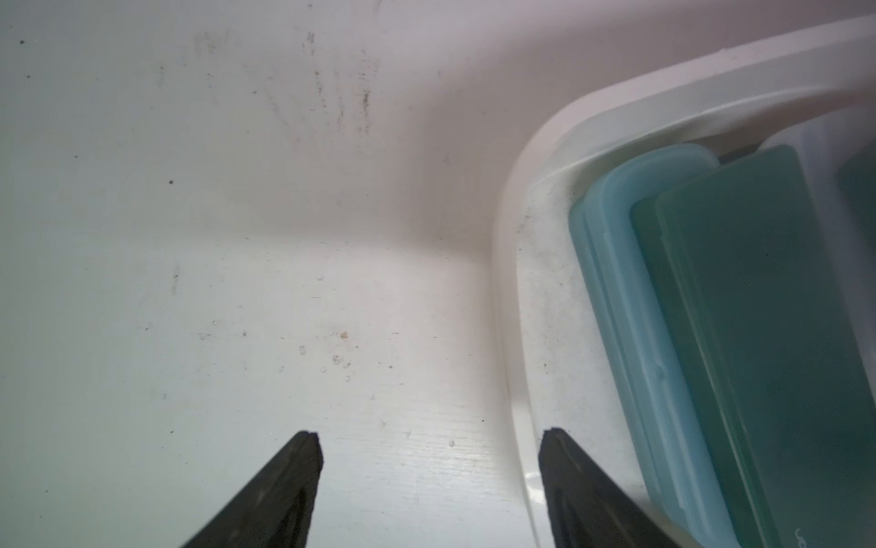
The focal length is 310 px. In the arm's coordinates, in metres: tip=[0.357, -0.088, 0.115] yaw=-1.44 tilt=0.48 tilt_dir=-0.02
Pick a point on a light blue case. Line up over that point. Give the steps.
Light blue case: at (680, 476)
Where the gripper would land: (422, 354)
Offset right in the picture ≈ 0.143 m
Offset up in the picture ≈ -0.058 m
Picture right, in the arm's axes = (cos(yaw), sin(yaw)) = (cos(-1.44), sin(-1.44)) = (0.130, -0.991)
Picture up, in the arm's axes = (-sin(yaw), cos(yaw)) = (0.991, 0.130)
Move = offset right × picture right + offset up × picture up = 0.143 × (0.130, -0.991) + (-0.058) × (0.991, 0.130) = (-0.039, -0.149) m
Goal = tip + move = (0.357, -0.088) + (-0.039, -0.149) = (0.318, -0.237) m
Distance to move = √((-0.039)² + (-0.149)²) = 0.154 m
Lined up to begin with (within 0.02 m)? 0.154 ≥ 0.02, so no
